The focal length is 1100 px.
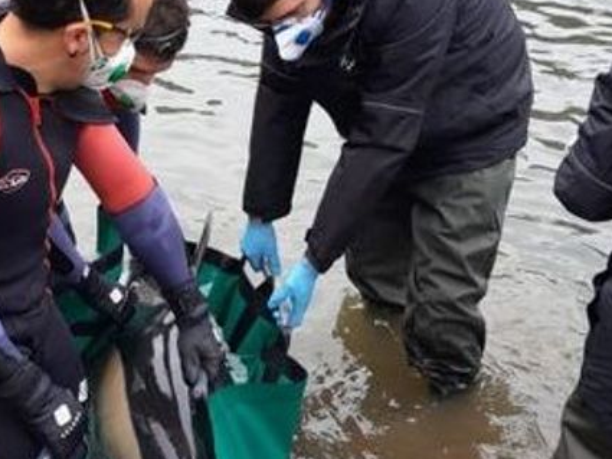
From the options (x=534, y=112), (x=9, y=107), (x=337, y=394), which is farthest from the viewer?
(x=534, y=112)

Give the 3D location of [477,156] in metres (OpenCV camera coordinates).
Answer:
(0.64, -0.28, 4.25)

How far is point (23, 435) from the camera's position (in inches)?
123

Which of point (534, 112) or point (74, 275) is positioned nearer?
point (74, 275)

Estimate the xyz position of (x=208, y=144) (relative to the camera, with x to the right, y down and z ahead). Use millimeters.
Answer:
(-635, -549, 7104)

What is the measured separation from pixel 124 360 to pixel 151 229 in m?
0.49

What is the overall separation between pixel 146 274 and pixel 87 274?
203mm

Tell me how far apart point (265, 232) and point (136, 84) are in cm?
130

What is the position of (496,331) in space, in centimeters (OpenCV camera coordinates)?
(87, 48, 521)

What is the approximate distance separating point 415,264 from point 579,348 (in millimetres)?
1075

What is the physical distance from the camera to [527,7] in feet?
30.0

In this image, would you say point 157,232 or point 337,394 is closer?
point 157,232

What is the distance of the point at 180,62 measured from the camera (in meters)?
8.37

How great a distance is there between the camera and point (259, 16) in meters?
3.59

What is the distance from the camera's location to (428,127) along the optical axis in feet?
13.7

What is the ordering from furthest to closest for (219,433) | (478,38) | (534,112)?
(534,112) → (478,38) → (219,433)

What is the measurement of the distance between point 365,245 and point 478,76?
1.20 metres

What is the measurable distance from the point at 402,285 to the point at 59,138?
2512mm

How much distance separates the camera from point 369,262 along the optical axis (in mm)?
5157

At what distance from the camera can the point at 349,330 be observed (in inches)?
208

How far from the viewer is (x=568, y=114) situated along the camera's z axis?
731cm

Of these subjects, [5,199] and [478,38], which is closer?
[5,199]

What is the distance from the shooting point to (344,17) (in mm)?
3720
